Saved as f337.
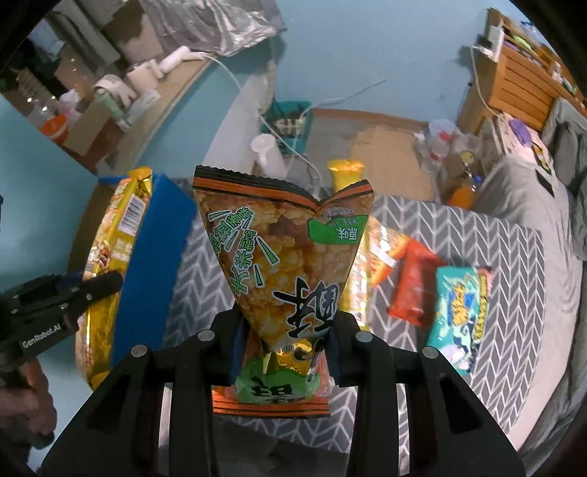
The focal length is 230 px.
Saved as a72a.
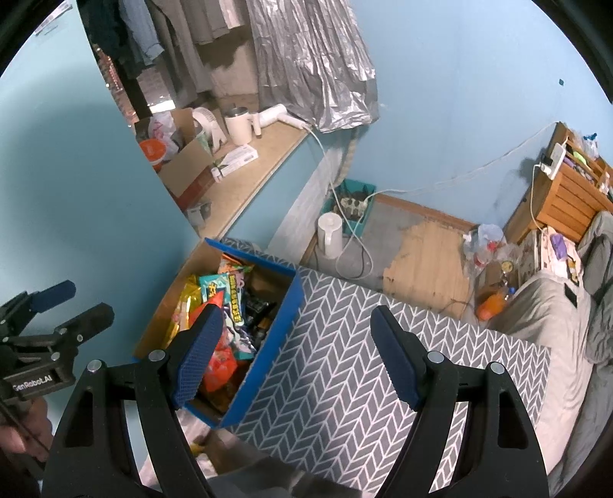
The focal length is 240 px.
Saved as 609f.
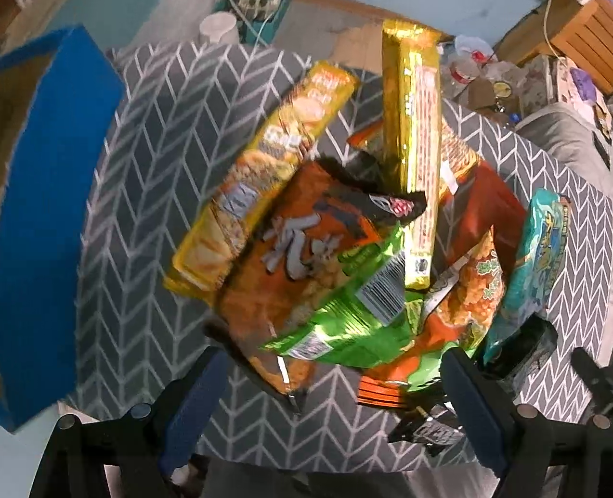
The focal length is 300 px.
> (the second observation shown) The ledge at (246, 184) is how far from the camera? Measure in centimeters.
Looks like 67.6cm.
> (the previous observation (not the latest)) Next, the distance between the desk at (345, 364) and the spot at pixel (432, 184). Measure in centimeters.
Looks like 124.0cm.
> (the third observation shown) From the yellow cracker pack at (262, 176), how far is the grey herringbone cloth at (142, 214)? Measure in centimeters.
Roughly 11.2cm in a straight line.
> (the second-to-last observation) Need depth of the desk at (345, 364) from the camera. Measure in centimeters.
40.0cm.
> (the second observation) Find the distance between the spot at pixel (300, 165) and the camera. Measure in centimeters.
Roughly 96.3cm.
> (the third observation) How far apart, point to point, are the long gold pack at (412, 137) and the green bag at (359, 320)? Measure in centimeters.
Looks like 12.8cm.
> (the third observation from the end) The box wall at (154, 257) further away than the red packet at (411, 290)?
Yes.
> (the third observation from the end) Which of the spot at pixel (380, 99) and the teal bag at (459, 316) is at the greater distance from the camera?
Looks like the spot at pixel (380, 99).
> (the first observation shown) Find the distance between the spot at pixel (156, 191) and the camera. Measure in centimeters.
Roughly 28.0cm.
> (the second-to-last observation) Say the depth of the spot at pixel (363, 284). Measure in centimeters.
The camera is 123.1cm from the spot at pixel (363, 284).
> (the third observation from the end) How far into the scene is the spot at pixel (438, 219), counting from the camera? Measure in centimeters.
I'd estimate 28.6cm.
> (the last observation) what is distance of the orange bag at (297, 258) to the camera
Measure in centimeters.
I'd estimate 15.8cm.
